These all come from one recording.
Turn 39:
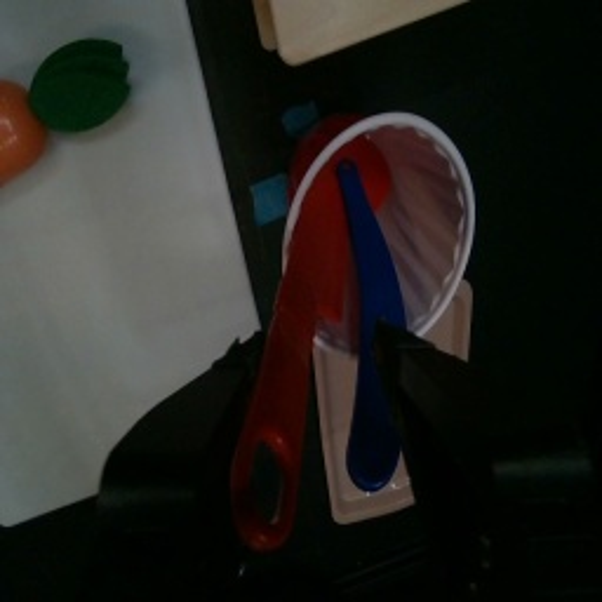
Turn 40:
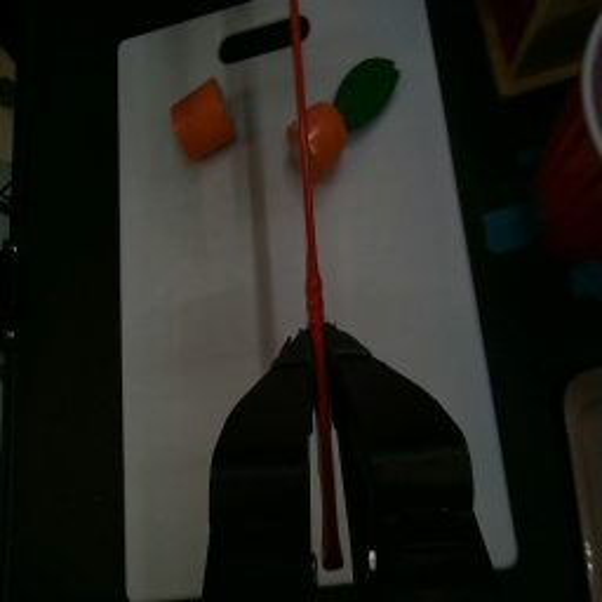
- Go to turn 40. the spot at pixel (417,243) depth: 10.7 inches
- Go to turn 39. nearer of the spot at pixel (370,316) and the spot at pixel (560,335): The spot at pixel (370,316)
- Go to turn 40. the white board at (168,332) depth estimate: 11.5 inches
